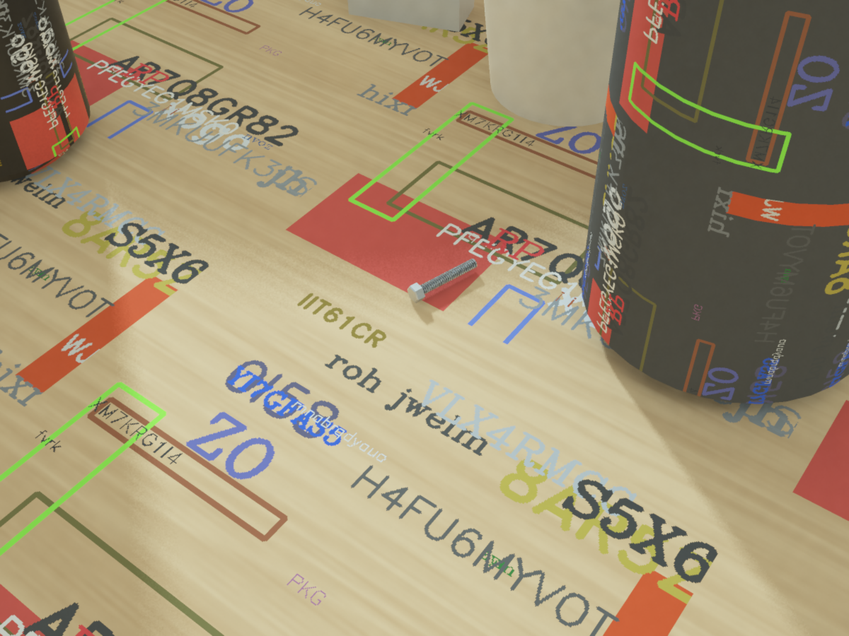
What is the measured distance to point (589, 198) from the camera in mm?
310

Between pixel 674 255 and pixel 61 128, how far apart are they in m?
0.20

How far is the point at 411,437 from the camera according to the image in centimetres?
24.5

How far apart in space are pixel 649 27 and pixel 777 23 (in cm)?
2.9

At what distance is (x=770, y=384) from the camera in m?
0.24

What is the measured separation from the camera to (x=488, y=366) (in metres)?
0.26

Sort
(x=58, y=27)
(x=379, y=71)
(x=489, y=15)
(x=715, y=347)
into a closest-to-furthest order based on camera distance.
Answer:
(x=715, y=347) < (x=58, y=27) < (x=489, y=15) < (x=379, y=71)

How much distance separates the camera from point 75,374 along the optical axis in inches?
10.28

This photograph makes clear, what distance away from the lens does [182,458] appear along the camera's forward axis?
0.24 m

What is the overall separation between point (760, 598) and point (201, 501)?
0.13 m

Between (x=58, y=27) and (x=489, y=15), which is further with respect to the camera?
(x=489, y=15)

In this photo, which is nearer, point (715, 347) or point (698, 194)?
point (698, 194)

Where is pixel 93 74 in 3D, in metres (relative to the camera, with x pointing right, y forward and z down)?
(-0.122, 0.364, -0.090)

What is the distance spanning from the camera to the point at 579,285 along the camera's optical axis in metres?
0.28

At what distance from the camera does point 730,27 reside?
0.18 meters

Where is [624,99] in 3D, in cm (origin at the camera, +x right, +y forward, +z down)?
(4.4, 21.6, -4.8)

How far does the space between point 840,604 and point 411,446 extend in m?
0.10

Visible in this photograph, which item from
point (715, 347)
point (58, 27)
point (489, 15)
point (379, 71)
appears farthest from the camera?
point (379, 71)

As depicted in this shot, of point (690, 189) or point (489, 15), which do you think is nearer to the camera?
point (690, 189)

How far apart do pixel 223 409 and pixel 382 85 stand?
0.505 ft

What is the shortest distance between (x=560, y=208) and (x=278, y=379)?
0.11 metres

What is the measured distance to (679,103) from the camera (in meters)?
0.20

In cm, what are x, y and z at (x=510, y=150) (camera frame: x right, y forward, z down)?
(2.9, 32.8, -5.6)
